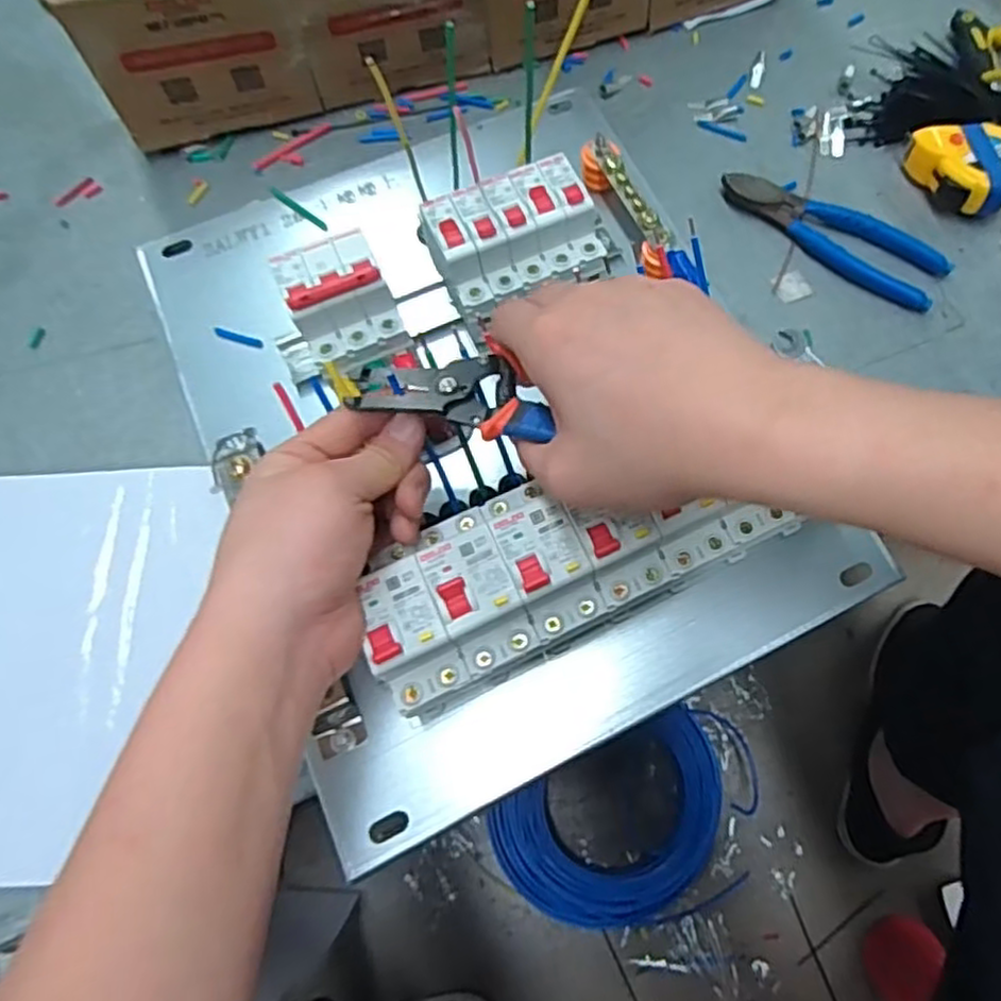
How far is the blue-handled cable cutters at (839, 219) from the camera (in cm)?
51.9
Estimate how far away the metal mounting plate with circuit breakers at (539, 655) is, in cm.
42.4
